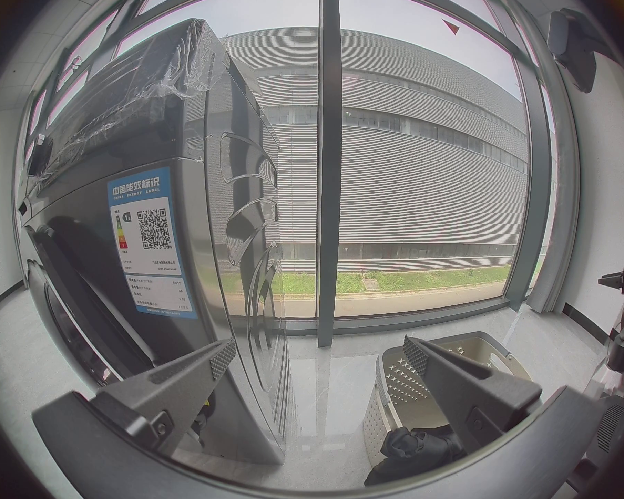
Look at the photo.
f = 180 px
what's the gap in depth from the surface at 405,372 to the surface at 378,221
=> Approx. 14.7in
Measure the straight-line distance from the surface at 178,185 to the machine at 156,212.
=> Approx. 1.0in
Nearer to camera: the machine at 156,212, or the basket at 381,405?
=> The machine
